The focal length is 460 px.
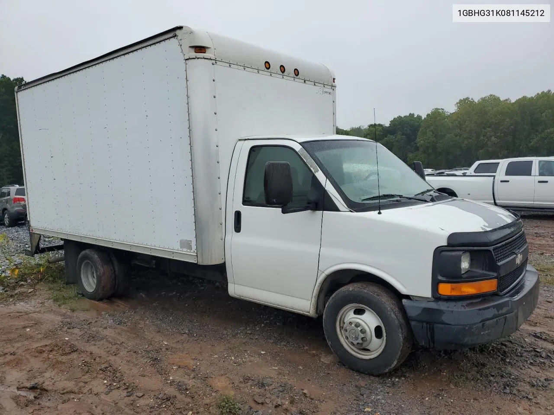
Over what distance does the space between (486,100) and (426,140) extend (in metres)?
11.1

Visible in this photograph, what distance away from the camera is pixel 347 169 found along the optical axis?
14.6ft

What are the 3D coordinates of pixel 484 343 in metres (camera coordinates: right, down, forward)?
(1.62, 1.07, 3.56)

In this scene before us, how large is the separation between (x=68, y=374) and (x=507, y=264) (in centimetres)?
410

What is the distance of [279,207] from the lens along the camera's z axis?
14.6ft

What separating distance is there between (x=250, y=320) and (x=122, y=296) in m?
2.44

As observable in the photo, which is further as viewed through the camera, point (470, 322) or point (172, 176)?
point (172, 176)

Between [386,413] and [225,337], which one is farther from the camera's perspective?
[225,337]

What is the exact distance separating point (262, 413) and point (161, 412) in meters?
0.81

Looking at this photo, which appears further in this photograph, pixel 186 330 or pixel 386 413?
pixel 186 330

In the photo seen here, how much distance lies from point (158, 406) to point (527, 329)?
3.84m

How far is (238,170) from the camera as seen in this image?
4766 millimetres

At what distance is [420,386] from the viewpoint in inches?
151

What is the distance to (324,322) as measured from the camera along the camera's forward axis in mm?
4180

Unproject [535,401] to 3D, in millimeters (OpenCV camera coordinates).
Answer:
(2014, 1512, 3545)

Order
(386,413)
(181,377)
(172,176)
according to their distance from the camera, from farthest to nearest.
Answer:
1. (172,176)
2. (181,377)
3. (386,413)

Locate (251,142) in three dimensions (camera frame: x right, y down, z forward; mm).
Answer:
(-271, -686, 4793)

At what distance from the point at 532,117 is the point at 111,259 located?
148 feet

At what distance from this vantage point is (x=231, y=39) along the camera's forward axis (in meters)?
5.00

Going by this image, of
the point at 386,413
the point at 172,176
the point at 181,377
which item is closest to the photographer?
the point at 386,413

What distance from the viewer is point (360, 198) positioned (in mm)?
4148

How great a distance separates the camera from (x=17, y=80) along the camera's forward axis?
4312 centimetres

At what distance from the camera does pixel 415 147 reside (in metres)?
45.3
